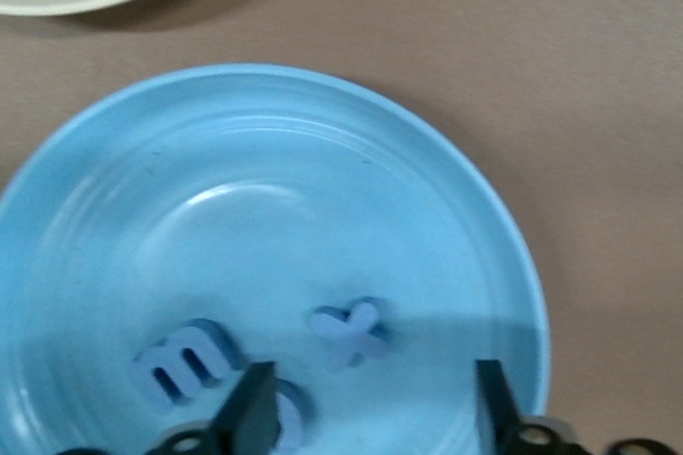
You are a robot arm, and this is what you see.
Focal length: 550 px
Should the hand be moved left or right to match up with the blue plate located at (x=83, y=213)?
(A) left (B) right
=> A
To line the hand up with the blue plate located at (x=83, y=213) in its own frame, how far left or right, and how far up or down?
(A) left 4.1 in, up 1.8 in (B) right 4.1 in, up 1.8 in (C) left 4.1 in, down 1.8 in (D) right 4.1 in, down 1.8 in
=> A
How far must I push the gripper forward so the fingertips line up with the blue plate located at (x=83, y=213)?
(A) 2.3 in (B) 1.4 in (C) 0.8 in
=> B
